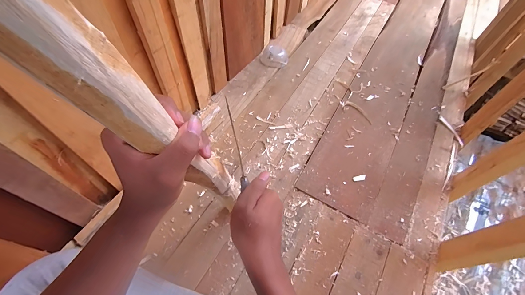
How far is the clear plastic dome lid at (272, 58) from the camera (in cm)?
89.1
